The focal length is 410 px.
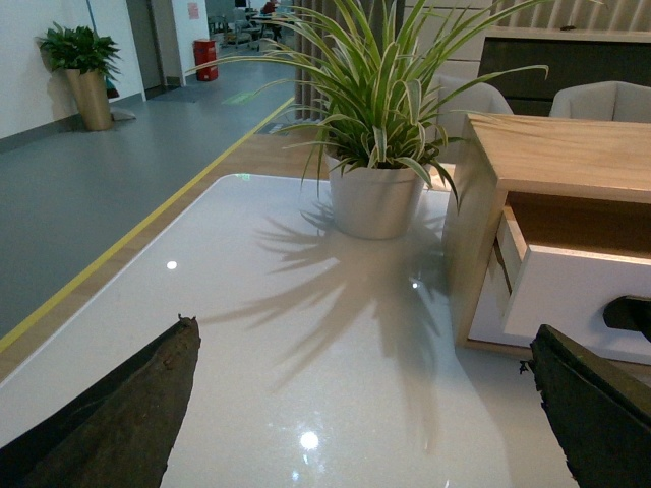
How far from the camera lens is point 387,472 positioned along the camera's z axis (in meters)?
0.344

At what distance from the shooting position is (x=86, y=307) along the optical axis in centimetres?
52.6

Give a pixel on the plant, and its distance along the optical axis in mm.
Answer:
(380, 101), 556 mm

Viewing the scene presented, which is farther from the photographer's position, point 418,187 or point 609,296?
point 418,187

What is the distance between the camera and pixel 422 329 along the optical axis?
19.52 inches

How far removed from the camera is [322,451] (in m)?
0.358

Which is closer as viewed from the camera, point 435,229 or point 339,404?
point 339,404

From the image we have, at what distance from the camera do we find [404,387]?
1.380 feet

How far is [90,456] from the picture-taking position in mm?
62

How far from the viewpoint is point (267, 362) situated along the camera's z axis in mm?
448

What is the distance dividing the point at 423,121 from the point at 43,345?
57.0 centimetres

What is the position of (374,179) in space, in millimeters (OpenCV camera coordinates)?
(74, -105, 609)

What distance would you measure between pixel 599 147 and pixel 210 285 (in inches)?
20.29

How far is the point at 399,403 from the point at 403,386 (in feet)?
0.070

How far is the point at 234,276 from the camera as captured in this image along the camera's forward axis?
23.36 inches

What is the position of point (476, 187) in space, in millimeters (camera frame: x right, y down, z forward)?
(167, -68, 445)

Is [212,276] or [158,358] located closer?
[158,358]
